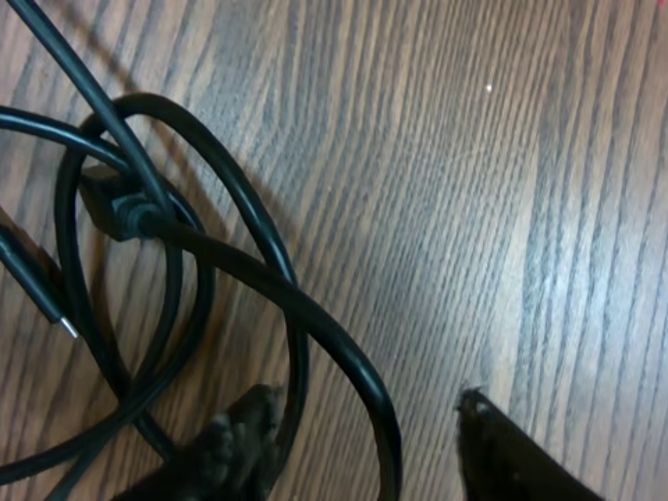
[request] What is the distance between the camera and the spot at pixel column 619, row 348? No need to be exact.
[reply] About 16 cm
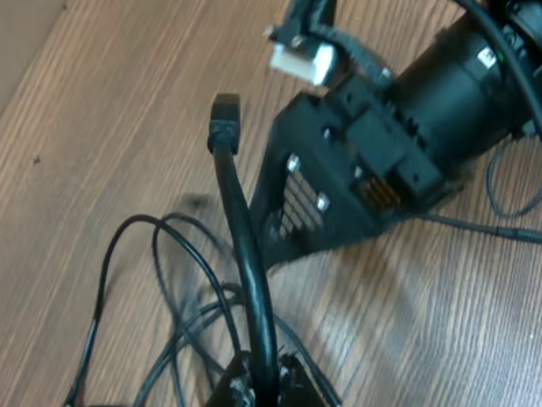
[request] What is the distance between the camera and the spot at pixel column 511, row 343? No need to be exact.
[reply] About 29 cm
